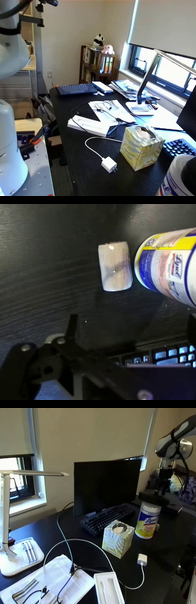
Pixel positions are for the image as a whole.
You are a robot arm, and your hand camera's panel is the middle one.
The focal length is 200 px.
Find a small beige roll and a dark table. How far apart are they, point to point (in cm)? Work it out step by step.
Small beige roll: at (115, 266), depth: about 34.0 cm
Dark table: at (16, 271), depth: about 33.3 cm
Gap across the image: about 16.5 cm
Depth gap = 34.0 - 33.3 = 0.7 cm
Straight-line distance = sqrt(gap across the image^2 + depth gap^2) = sqrt(16.5^2 + 0.7^2) = 16.5 cm
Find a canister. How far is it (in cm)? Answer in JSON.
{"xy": [171, 263], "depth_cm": 24.9}
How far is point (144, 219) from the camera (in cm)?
35.5
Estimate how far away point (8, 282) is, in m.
0.334
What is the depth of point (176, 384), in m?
0.085
